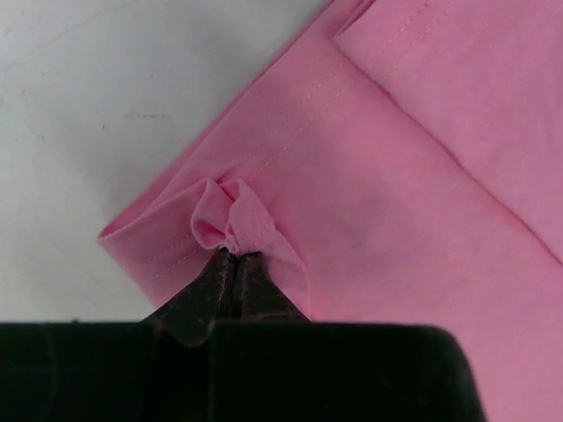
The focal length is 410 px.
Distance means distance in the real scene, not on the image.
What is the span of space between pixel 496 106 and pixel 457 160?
0.021 meters

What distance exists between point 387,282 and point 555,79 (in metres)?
0.088

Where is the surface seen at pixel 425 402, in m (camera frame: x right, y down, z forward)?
(0.011, 0.015, 0.031)

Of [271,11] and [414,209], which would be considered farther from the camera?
[414,209]

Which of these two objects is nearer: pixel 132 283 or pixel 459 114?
pixel 459 114

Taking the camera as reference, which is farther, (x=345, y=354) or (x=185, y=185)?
(x=185, y=185)

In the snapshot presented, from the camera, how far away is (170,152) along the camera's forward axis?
146 millimetres

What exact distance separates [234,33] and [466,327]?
0.140 meters

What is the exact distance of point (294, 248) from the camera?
0.515 feet

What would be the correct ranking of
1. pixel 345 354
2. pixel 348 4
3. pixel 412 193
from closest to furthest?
pixel 345 354
pixel 348 4
pixel 412 193

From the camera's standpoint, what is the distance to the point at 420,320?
0.164 m

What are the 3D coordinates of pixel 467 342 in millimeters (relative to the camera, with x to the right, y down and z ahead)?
(74, 53, 167)

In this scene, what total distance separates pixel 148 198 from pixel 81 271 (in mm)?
46

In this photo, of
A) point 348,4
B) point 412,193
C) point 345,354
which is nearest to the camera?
point 345,354

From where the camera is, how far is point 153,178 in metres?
0.150

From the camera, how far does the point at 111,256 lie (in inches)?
6.26

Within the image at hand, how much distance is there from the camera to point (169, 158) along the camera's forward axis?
14.7cm

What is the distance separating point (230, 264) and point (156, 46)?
7.8cm

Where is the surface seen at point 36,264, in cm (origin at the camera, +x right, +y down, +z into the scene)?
(-10.3, 2.3, 16.4)

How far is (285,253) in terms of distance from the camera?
0.152 m

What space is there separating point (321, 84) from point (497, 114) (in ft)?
0.193

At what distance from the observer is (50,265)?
0.164 meters

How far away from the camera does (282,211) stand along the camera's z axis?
0.152 metres
